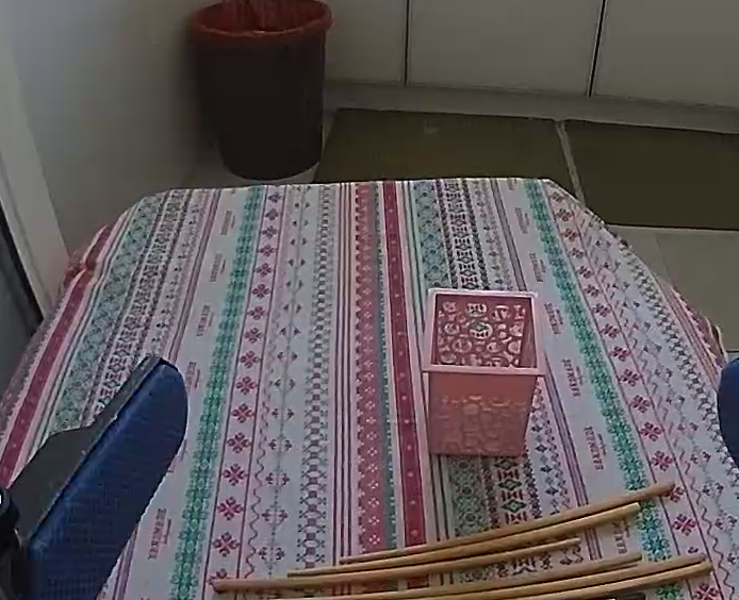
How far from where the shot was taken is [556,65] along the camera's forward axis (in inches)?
50.43

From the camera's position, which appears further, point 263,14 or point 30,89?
point 263,14

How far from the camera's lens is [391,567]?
407 millimetres

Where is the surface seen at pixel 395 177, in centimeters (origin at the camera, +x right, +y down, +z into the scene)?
(4.9, -23.4, 124.0)

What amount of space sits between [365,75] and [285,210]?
76.3 centimetres

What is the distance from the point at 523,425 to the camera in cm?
44.0

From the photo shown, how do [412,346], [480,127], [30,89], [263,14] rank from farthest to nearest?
[480,127]
[263,14]
[30,89]
[412,346]

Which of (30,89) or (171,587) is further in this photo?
(30,89)

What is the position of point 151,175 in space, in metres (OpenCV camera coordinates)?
(-0.370, -0.198, 1.054)

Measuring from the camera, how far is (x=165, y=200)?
726 mm

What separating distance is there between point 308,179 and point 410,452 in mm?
850

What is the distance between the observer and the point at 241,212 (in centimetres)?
70.4

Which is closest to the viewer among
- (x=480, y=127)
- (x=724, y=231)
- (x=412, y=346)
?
(x=412, y=346)

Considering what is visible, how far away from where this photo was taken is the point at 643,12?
116.2 centimetres

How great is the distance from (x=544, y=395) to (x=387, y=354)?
5.29 inches

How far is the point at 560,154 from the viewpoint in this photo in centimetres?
129.0

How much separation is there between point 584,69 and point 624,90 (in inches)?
4.28

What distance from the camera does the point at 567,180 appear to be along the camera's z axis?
3.983 feet

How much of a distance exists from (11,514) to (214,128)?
49.33 inches

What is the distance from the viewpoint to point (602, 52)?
1.24 metres

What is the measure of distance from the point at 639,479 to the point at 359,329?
0.27m

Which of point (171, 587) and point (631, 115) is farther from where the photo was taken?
point (631, 115)

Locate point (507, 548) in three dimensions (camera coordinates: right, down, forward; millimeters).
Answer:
(86, 169, 412)
